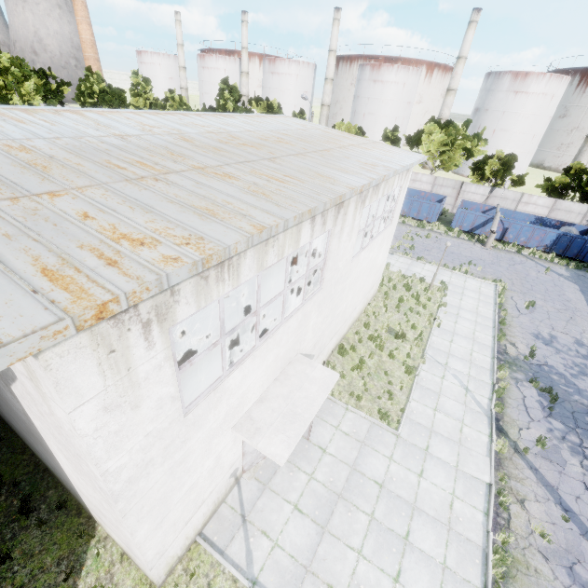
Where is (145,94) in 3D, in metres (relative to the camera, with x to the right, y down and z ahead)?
(-28.15, -37.91, 56.94)

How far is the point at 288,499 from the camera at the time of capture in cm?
882

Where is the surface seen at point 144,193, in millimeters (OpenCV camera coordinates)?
(-2474, -1670, 4969)

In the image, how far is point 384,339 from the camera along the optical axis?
48.0 ft

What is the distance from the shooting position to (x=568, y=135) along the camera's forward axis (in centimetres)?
7665

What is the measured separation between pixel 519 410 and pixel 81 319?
15.5 meters

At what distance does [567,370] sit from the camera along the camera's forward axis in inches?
577

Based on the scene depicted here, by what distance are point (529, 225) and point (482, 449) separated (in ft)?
84.1

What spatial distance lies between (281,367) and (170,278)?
236 inches

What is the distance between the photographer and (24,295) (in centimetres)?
269

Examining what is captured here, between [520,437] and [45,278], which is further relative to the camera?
[520,437]

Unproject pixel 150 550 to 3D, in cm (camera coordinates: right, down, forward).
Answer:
(-288, 516, 600)

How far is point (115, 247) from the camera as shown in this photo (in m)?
3.56

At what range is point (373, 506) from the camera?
8.86 metres

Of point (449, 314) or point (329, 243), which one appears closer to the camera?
point (329, 243)

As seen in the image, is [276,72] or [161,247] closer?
[161,247]

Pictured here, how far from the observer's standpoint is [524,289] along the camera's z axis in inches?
846

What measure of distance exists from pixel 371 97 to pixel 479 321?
61.3 m

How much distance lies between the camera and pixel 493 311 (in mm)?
18559

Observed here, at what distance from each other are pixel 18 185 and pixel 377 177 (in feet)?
27.3

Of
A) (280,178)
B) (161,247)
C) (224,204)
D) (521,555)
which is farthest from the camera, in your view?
(521,555)

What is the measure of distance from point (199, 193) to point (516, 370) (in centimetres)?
1628

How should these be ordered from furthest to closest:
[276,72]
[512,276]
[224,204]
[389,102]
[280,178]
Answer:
1. [276,72]
2. [389,102]
3. [512,276]
4. [280,178]
5. [224,204]
